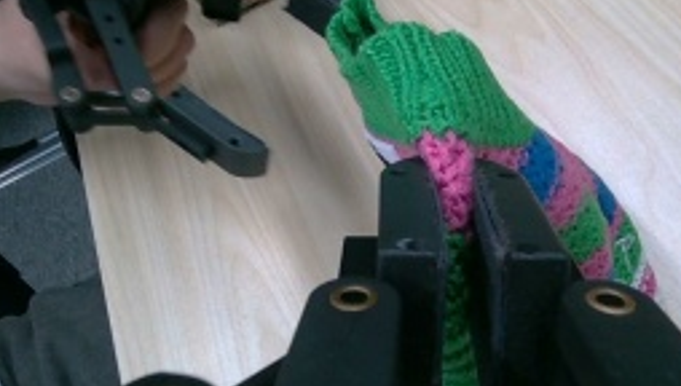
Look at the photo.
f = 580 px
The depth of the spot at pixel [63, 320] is 41.7 cm.
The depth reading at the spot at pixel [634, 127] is 25.5 cm.
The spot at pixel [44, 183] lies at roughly 133.3 cm from the camera.
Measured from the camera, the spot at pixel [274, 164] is 31.2 cm away.
